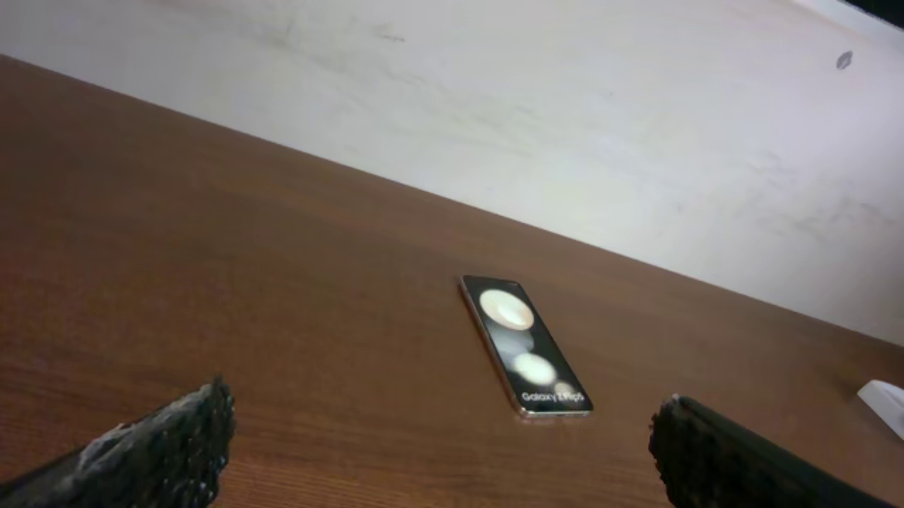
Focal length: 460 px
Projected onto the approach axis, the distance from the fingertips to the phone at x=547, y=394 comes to 208 millimeters.
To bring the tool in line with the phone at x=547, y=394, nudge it right.
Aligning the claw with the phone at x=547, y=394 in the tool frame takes 76 millimeters right and 188 millimeters down.
